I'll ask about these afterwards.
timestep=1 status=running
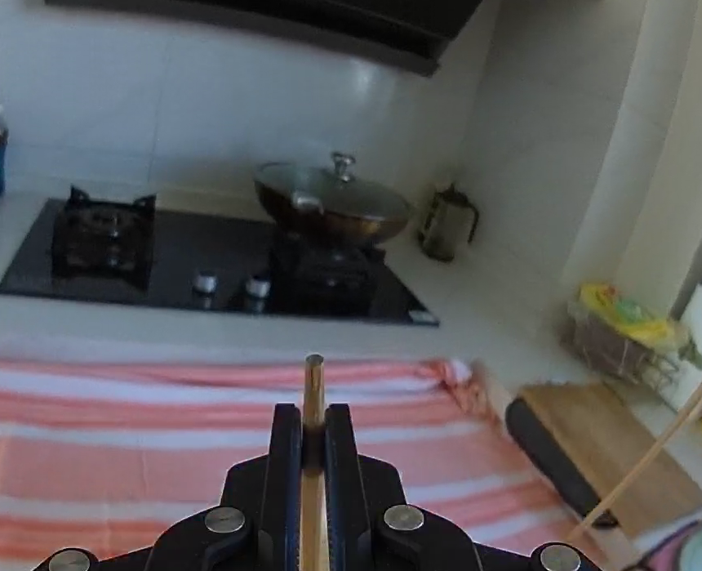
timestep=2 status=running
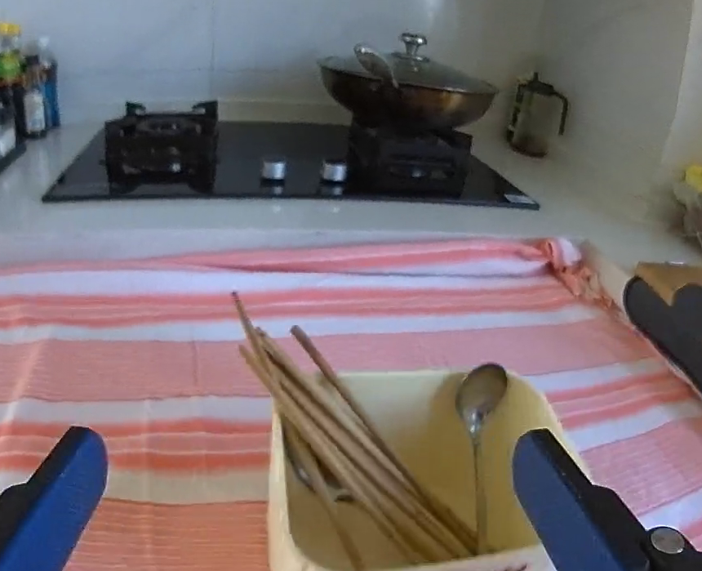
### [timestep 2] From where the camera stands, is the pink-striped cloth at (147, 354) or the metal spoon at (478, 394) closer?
metal spoon

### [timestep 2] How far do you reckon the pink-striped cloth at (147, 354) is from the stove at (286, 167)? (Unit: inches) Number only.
16.6

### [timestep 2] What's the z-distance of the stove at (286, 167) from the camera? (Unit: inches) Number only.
30.4

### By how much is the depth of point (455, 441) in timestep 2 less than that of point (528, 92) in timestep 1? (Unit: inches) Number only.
30.7

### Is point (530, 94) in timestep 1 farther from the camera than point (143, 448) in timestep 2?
Yes

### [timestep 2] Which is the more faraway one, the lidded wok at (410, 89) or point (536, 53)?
point (536, 53)

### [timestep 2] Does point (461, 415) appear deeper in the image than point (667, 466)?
No

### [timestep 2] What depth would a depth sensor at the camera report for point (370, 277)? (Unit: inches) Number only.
23.8

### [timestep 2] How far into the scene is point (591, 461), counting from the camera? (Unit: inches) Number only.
15.7

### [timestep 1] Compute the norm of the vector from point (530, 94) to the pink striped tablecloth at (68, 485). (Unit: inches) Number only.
45.8

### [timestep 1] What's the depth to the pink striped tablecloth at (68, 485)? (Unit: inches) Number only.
17.2

